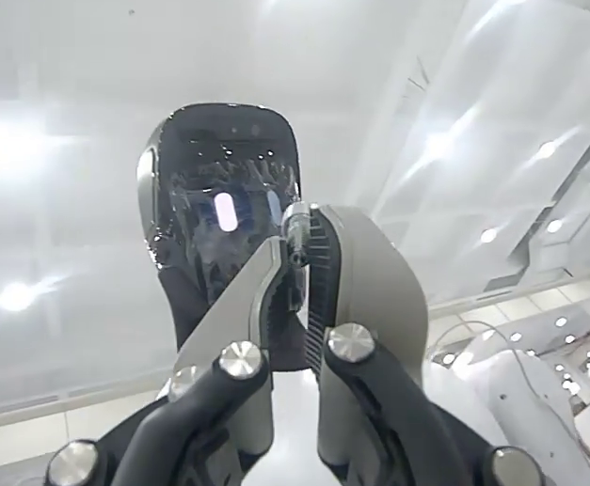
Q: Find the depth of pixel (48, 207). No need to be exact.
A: about 143 in
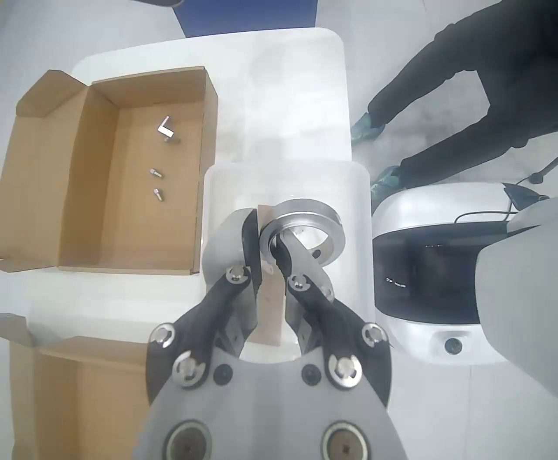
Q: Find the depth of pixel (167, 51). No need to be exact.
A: about 16 in
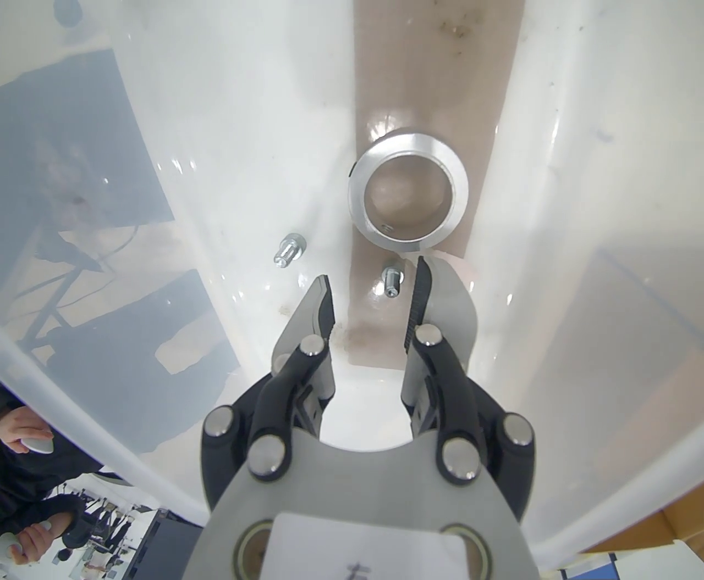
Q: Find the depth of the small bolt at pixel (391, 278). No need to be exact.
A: about 6 in
